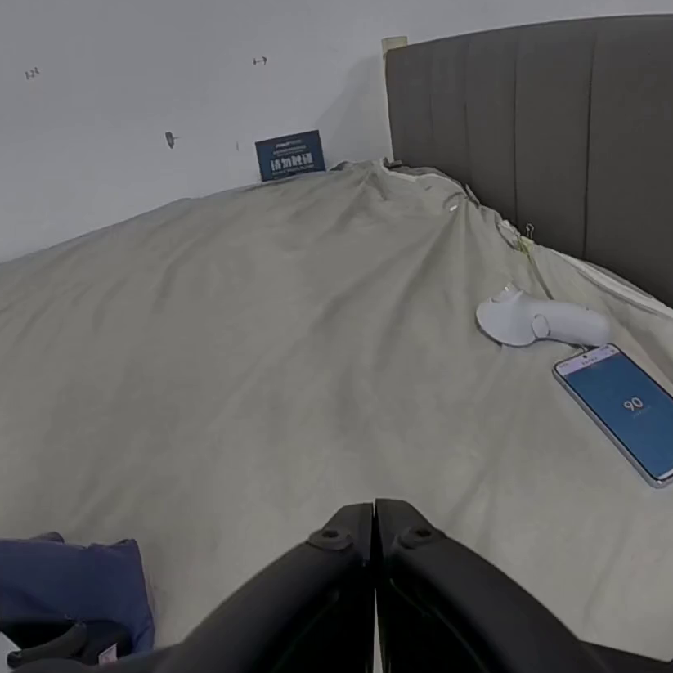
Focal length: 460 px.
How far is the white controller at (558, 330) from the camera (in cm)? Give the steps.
Physical span ≈ 12.9 cm
Endpoints: (478, 306), (605, 344)
Apparent span = √((605 − 478)² + (344 − 306)²) = 133 px
Distance = focal length × physical span ÷ apparent span = 460 × 12.9 ÷ 133 = 44.6 cm
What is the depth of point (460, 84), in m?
0.719
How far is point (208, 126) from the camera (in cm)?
111.0
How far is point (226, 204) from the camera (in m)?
1.014
